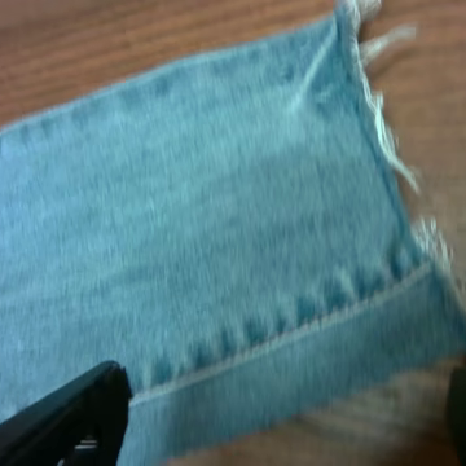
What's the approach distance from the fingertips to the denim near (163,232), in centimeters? That'd be 6.7 centimeters.
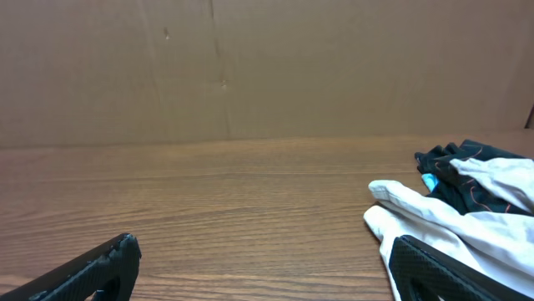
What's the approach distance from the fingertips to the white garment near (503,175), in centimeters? That'd be 23.2 centimeters.
